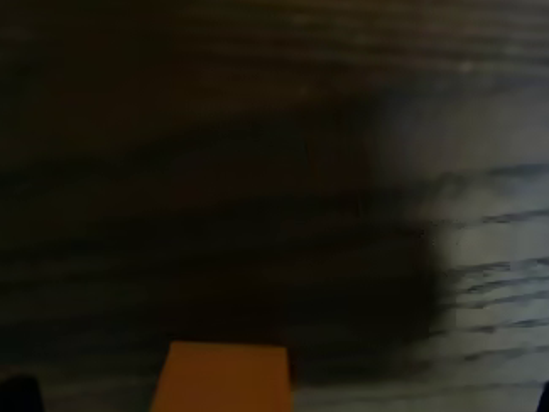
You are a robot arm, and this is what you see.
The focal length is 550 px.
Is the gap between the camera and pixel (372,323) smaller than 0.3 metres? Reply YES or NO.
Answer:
YES.
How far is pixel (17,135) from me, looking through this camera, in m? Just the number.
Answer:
0.111
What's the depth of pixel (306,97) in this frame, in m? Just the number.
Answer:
0.110
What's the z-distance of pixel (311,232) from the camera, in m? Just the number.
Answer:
0.117
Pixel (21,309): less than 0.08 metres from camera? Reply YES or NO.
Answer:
NO.
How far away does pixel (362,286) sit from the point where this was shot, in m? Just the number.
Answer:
0.120
